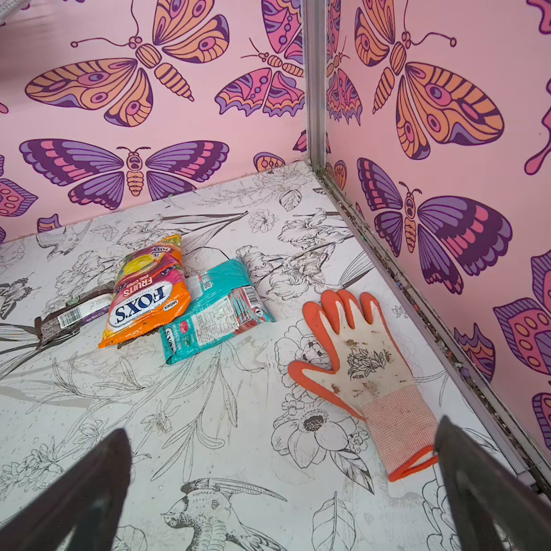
If the camera had to face the orange glove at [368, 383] squarely, which way would it rotate, left or right? Answer: right
If paper is unrolled rightward across the image from beyond both, which of the orange glove or the teal packet at [227, 311] vanishes under it first? Answer: the teal packet
In the camera image, which side of the teal packet at [227, 311], left or right, is the one nearer the gripper? Answer: right
